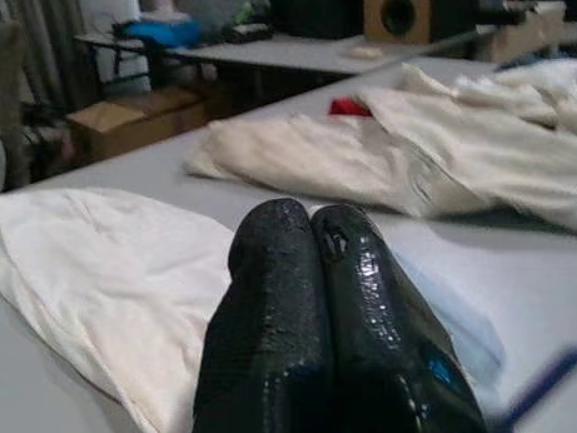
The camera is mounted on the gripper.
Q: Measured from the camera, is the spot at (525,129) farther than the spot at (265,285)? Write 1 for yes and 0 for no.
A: 1
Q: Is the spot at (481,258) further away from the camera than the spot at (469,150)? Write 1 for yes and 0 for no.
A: 0
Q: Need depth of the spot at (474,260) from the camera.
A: Around 18.6 inches.
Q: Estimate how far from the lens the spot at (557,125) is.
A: It's roughly 22.4 inches from the lens.
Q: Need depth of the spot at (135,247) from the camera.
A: 19.9 inches from the camera.
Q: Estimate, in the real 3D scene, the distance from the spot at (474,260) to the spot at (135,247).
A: Somewhere around 12.7 inches.
